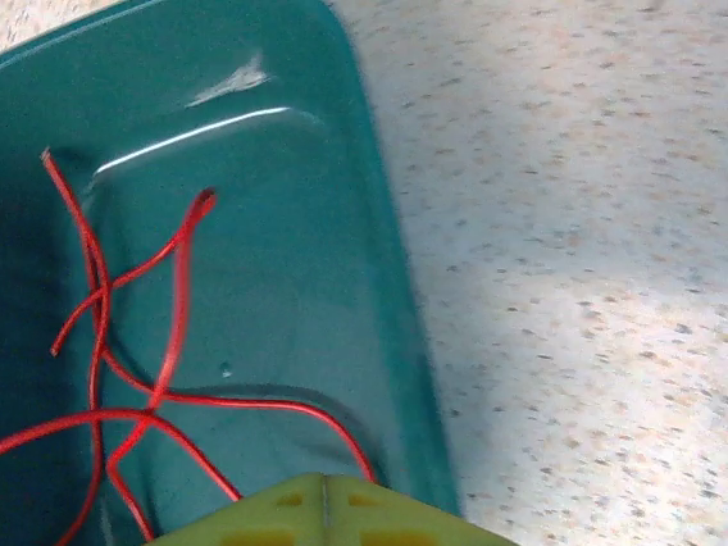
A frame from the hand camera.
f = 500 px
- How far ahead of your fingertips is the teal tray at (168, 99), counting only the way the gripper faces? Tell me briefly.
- 15.7 cm.
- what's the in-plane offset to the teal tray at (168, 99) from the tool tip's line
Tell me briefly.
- The offset is 6.5 cm to the left and 6.0 cm up.
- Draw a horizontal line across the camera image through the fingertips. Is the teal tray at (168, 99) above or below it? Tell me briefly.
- The teal tray at (168, 99) appears above the fingertips in the camera image.
